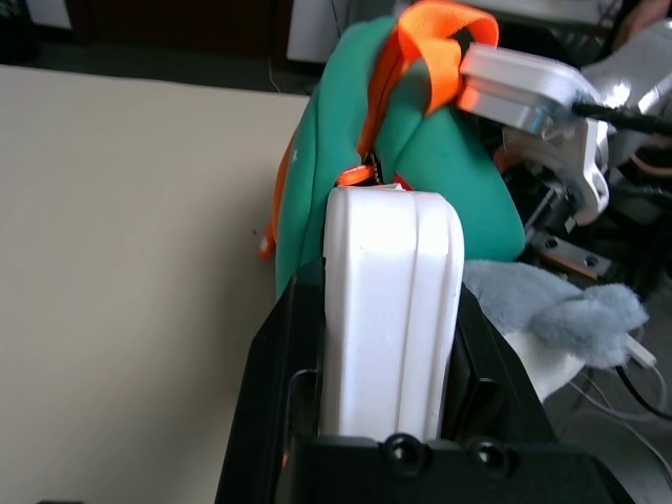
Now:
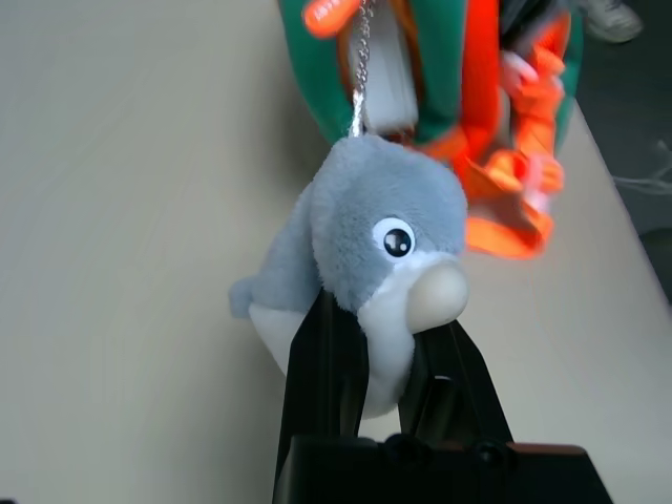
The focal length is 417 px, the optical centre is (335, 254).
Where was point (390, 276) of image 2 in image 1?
out of view
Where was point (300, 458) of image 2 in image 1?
on the gripper
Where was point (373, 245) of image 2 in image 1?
out of view
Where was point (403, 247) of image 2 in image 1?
out of view
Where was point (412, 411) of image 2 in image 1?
on the gripper
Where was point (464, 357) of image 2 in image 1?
on the gripper
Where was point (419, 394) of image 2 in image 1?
on the gripper
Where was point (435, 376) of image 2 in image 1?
on the gripper
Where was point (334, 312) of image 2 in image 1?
on the gripper
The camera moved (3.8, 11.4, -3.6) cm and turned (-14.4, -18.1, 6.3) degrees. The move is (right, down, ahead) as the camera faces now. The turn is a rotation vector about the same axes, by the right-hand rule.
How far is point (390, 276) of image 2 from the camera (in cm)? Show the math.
Match in image 1: out of view, so can't triangulate
Depth ≈ 9.8 cm
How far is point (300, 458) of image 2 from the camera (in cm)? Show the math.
Match in image 1: it moves with the camera, so can't triangulate
Depth ≈ 5.9 cm
